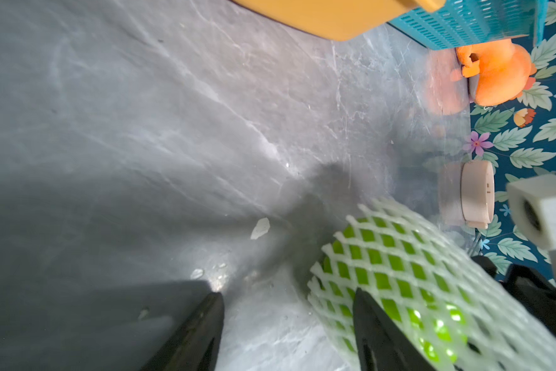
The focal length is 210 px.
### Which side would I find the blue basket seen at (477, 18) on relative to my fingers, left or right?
right

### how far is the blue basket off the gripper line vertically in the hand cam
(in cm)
13.0 up

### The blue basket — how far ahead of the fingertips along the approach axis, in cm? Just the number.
19.2

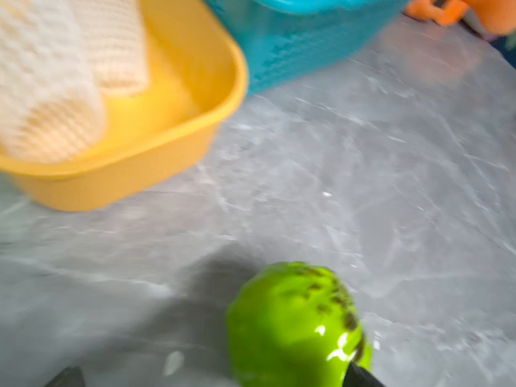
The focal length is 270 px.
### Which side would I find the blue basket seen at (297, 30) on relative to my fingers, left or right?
right

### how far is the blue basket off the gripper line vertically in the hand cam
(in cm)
11.9 up

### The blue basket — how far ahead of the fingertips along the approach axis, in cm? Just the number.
17.3

